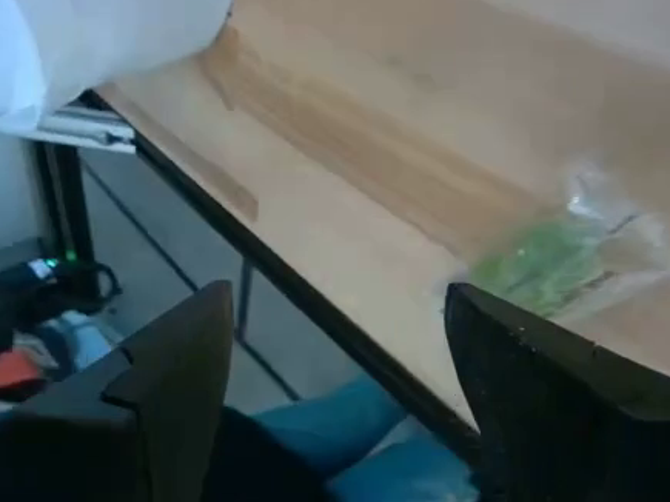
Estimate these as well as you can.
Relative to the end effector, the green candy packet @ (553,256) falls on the right.
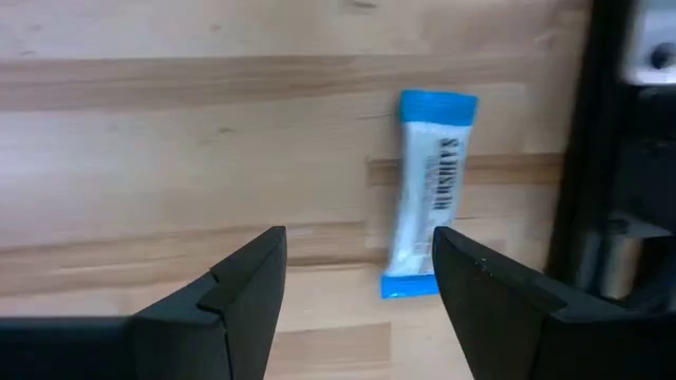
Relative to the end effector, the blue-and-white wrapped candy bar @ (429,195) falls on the right.
